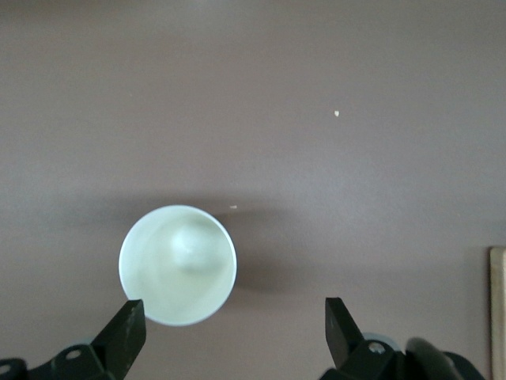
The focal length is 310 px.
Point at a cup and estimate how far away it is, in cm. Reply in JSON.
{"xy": [178, 261], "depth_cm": 26.7}
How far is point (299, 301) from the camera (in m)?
0.27
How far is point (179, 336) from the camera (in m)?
0.27
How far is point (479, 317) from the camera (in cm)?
26.4
